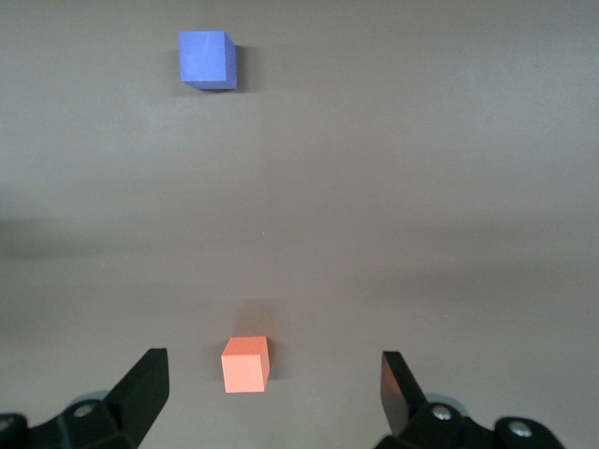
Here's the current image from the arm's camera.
left/right shift for the orange block at [244, 359] = Left: 7.2 cm.
claw tip to the blue block at [207, 51] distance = 42.1 cm.
jaw tips to the orange block at [244, 359] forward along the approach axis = 36.3 cm.
Aim at the orange block at [244, 359] image vertical direction = Down.
